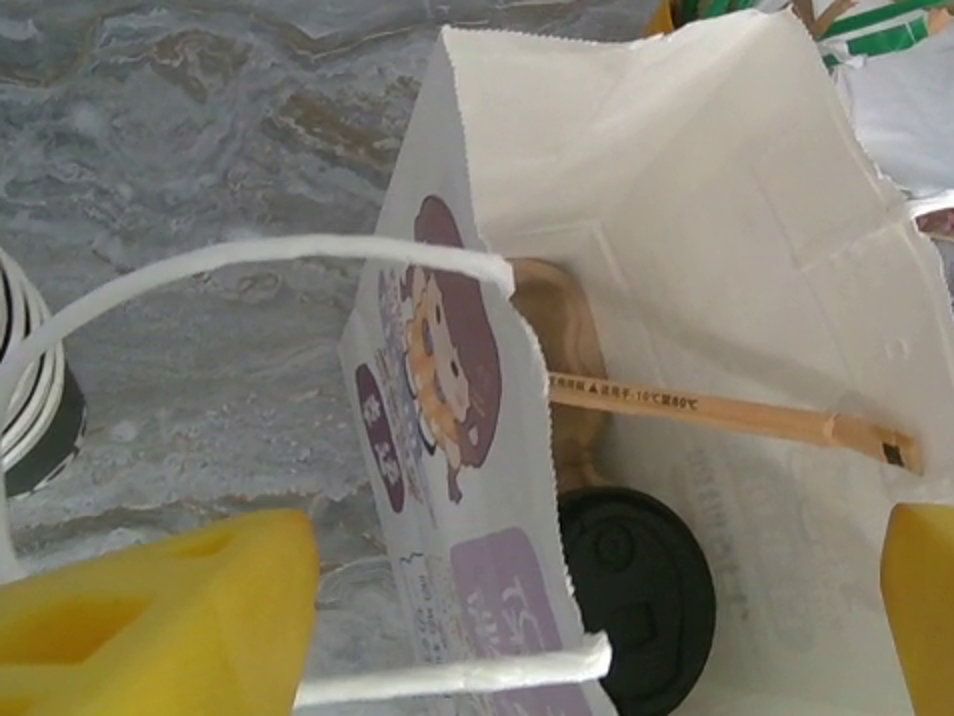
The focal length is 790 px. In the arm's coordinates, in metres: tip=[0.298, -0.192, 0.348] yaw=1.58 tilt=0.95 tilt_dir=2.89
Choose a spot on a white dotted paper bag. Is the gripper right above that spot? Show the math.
White dotted paper bag: at (737, 205)
Where the gripper would land: (363, 619)
Gap right in the picture: about 0.092 m
Gap up in the picture: about 0.127 m
Picture right, in the arm's axes = (cos(yaw), sin(yaw)) = (cos(1.58), sin(1.58)) = (-0.009, 1.000)
Picture up, in the arm's axes = (-sin(yaw), cos(yaw)) = (-1.000, -0.009)
Move = gap right * picture right + gap up * picture up = 0.092 * (-0.009, 1.000) + 0.127 * (-1.000, -0.009) = (-0.128, 0.091) m
New position = tip + move = (0.298, -0.192) + (-0.128, 0.091) = (0.170, -0.101) m
Length of the move = sqrt((-0.128)^2 + 0.091^2) = 0.157 m
Lined up (within 0.02 m)? 0.157 >= 0.02, so no
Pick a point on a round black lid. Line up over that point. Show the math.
Round black lid: at (641, 601)
Where the gripper would land: (363, 619)
Gap right in the picture: about 0.090 m
Gap up in the picture: about 0.005 m
Picture right, in the arm's axes = (cos(yaw), sin(yaw)) = (cos(1.58), sin(1.58)) = (-0.009, 1.000)
Picture up, in the arm's axes = (-sin(yaw), cos(yaw)) = (-1.000, -0.009)
Move = gap right * picture right + gap up * picture up = 0.090 * (-0.009, 1.000) + 0.005 * (-1.000, -0.009) = (-0.006, 0.090) m
New position = tip + move = (0.298, -0.192) + (-0.006, 0.090) = (0.292, -0.102) m
Length of the move = sqrt((-0.006)^2 + 0.090^2) = 0.090 m
Lined up before moving (within 0.02 m)? 0.090 >= 0.02, so no
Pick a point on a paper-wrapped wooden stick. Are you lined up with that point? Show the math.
Paper-wrapped wooden stick: at (727, 413)
Where the gripper would land: (363, 619)
Gap right in the picture: about 0.095 m
Gap up in the picture: about 0.060 m
Picture right, in the arm's axes = (cos(yaw), sin(yaw)) = (cos(1.58), sin(1.58)) = (-0.009, 1.000)
Picture up, in the arm's axes = (-sin(yaw), cos(yaw)) = (-1.000, -0.009)
Move = gap right * picture right + gap up * picture up = 0.095 * (-0.009, 1.000) + 0.060 * (-1.000, -0.009) = (-0.061, 0.094) m
New position = tip + move = (0.298, -0.192) + (-0.061, 0.094) = (0.237, -0.098) m
Length of the move = sqrt((-0.061)^2 + 0.094^2) = 0.112 m
Lined up (within 0.02 m)? 0.112 >= 0.02, so no
